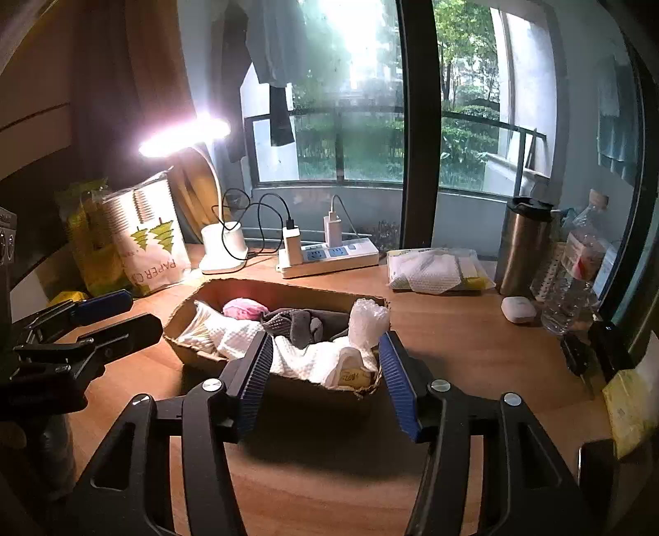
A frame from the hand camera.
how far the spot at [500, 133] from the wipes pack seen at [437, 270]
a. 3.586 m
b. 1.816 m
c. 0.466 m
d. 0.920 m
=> b
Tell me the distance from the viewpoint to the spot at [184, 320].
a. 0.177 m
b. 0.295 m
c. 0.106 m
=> b
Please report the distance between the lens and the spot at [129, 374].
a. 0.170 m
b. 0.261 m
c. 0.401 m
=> b
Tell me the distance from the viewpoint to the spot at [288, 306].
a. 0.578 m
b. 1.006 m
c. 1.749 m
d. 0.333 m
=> d
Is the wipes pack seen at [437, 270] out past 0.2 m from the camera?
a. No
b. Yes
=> b
